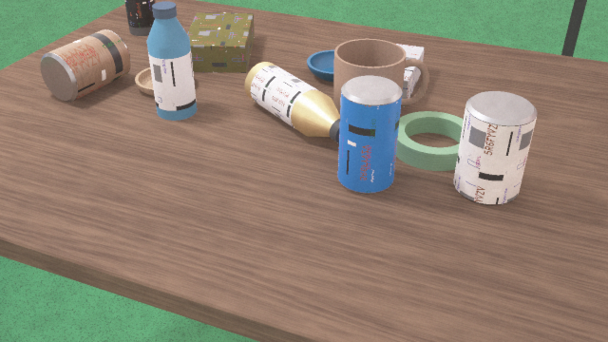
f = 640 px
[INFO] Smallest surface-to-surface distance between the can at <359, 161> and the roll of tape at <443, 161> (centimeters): 3
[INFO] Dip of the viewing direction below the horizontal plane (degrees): 34
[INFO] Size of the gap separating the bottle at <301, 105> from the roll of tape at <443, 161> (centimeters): 5
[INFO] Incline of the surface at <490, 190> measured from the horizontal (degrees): 90
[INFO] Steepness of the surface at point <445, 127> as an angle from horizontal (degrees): 90
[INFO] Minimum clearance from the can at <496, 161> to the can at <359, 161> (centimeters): 7
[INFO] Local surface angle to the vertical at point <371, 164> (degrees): 0
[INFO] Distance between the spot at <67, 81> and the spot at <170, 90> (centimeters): 15
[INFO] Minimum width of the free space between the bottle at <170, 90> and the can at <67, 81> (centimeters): 9
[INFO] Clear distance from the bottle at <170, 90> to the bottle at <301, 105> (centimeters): 7
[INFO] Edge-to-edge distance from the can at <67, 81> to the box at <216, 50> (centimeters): 8
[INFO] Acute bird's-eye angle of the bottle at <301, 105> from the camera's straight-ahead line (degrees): 38
